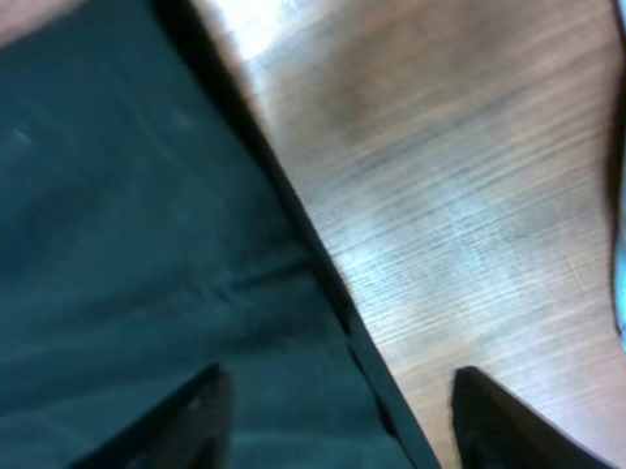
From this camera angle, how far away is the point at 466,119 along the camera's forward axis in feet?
0.41

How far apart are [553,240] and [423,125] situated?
0.216 feet

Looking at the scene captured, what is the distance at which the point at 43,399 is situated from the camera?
0.698ft

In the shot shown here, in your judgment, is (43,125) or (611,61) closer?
(611,61)

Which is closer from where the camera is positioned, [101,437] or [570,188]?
[570,188]

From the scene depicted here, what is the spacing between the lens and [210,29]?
0.12m

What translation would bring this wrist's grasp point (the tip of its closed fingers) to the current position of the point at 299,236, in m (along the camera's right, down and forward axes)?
(-0.011, -0.034, 0.055)

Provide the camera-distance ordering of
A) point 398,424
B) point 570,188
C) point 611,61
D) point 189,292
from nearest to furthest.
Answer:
point 611,61
point 570,188
point 189,292
point 398,424

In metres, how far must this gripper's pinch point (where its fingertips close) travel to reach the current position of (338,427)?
0.13

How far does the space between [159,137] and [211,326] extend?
0.08 metres

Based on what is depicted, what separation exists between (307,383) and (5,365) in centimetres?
13.8

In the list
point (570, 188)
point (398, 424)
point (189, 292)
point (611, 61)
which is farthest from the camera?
point (398, 424)

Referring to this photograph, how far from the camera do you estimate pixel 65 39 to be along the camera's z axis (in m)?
0.12

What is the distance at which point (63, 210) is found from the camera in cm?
15.3

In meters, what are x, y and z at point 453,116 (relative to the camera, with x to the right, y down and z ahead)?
(0.043, -0.036, 0.125)

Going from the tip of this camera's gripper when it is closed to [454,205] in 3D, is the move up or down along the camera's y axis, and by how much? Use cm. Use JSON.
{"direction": "up", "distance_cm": 4.4}

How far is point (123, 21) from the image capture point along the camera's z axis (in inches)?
4.64

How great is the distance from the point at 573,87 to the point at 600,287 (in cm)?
8.1

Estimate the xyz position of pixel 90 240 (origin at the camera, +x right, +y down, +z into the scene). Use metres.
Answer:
(-0.081, 0.002, 0.159)

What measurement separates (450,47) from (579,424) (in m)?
0.19

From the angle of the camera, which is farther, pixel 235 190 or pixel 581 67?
pixel 235 190

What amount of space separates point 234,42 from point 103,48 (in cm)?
3.7

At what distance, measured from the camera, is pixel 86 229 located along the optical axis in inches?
6.16

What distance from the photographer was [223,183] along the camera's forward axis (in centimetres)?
14.2

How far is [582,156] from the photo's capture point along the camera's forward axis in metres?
0.13

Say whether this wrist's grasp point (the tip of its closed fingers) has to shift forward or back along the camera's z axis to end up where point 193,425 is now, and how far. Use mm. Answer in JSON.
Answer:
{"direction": "back", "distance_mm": 29}

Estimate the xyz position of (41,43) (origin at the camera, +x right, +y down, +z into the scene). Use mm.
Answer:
(-77, -54, 124)
